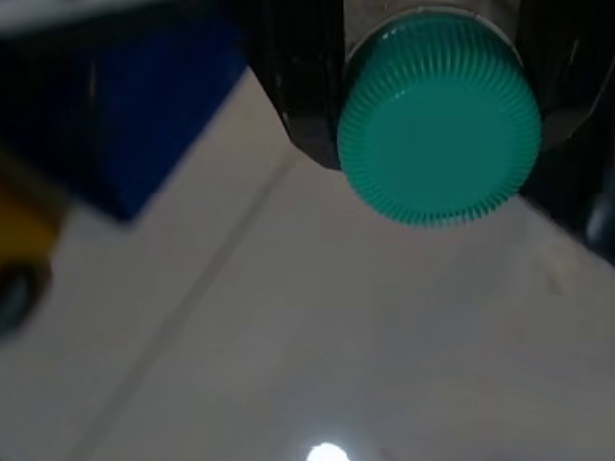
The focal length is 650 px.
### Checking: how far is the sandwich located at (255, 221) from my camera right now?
No sandwich visible.

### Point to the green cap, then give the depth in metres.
(440, 141), 0.081m

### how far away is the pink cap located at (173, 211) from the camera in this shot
Not found.

